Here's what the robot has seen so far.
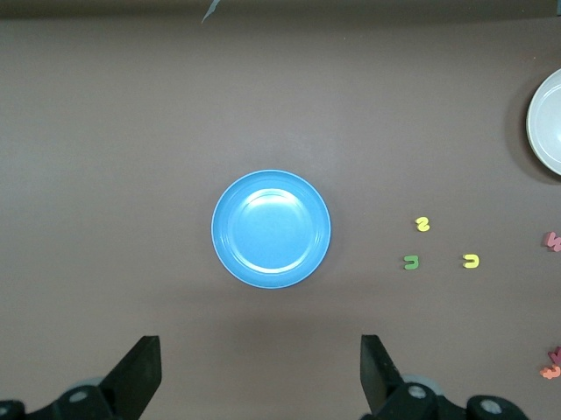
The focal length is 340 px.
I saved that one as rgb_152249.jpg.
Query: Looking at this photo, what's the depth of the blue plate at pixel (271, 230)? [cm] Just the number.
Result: 58.1
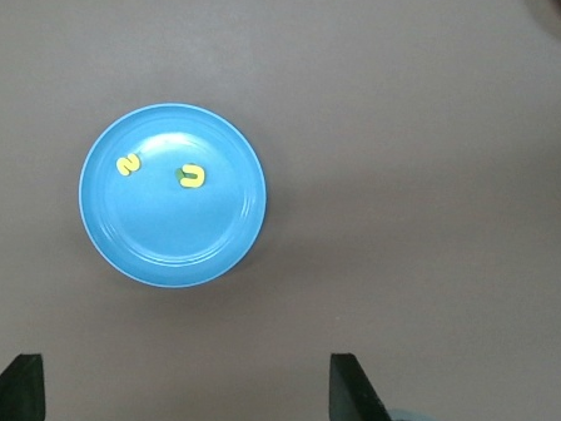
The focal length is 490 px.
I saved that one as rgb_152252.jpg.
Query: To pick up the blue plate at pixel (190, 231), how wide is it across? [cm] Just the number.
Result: 19.8
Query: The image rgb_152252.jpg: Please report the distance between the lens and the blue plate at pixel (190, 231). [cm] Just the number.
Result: 53.7
